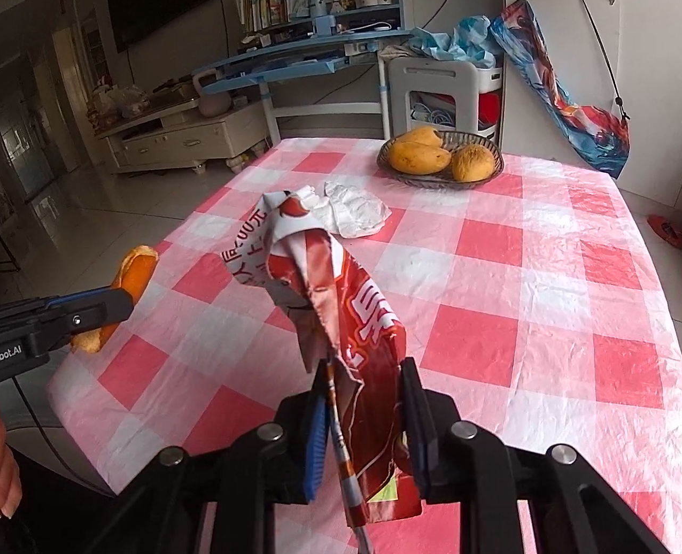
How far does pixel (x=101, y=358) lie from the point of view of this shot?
21.9 cm

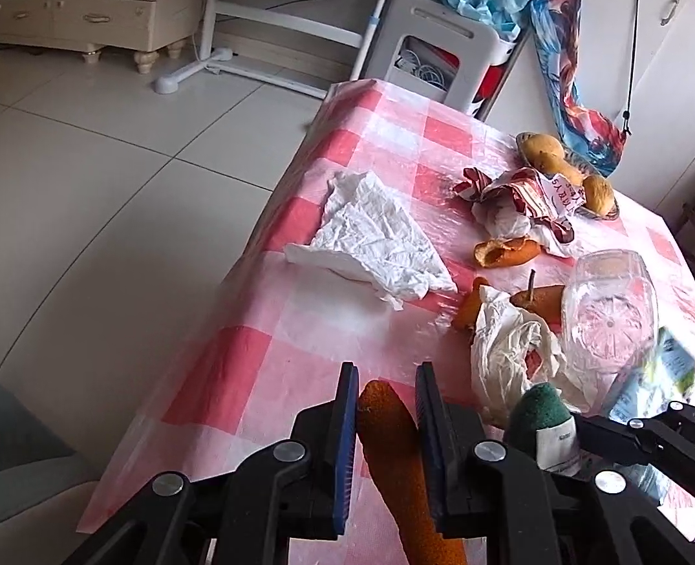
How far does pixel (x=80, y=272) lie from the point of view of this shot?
63.7 cm

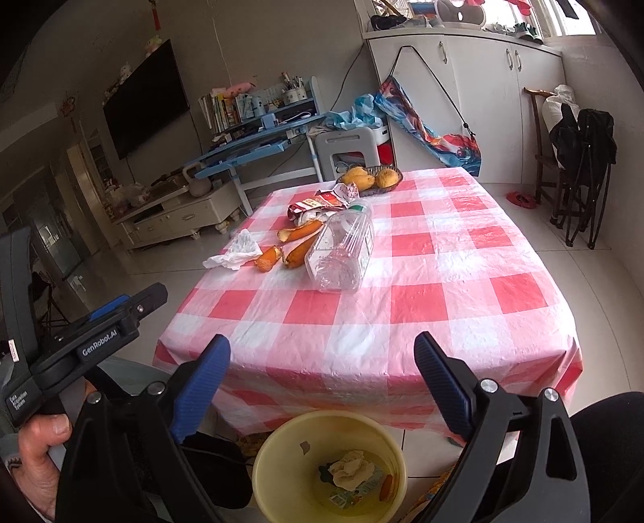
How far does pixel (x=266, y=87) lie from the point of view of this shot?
125.3 cm

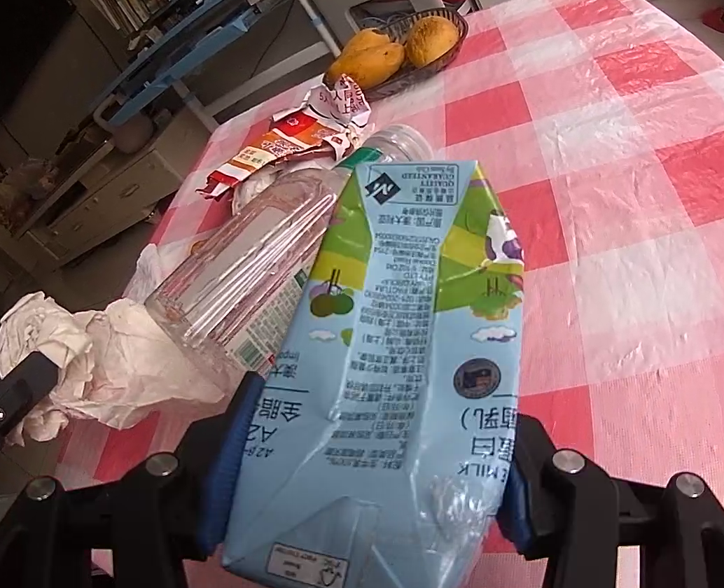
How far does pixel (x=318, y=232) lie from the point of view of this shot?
17.2 cm

